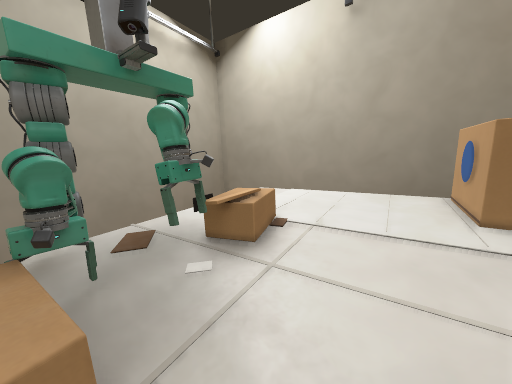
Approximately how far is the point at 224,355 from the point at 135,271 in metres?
0.376

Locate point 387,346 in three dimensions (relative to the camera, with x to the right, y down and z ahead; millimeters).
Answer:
(203, 239, 323)

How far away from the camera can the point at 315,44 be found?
7.463 feet

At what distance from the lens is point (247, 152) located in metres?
3.006

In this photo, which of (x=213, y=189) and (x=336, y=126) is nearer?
(x=336, y=126)

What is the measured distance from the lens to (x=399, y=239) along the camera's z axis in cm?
69.8

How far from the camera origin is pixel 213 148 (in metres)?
3.107

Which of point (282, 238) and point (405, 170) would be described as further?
point (405, 170)

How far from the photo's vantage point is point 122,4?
626 millimetres

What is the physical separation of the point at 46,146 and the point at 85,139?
148.7cm

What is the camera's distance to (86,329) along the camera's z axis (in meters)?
0.380

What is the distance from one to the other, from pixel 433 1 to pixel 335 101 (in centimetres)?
100.6

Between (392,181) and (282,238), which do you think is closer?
(282,238)

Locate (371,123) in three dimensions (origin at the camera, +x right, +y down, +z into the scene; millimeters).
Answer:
(1169, -694, 2119)

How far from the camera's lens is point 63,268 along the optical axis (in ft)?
1.973

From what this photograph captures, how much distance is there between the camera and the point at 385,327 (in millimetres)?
358

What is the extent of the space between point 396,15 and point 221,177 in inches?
104.75

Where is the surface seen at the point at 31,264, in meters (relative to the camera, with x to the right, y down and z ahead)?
(-0.679, 0.219, 0.633)

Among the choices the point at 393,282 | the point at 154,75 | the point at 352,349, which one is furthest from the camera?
the point at 154,75

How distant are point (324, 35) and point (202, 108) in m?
1.685

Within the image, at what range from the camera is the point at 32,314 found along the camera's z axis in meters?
0.241

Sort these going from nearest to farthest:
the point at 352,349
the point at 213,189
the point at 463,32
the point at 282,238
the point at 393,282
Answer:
the point at 352,349 → the point at 393,282 → the point at 282,238 → the point at 463,32 → the point at 213,189

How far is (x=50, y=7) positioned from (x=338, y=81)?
2523 millimetres
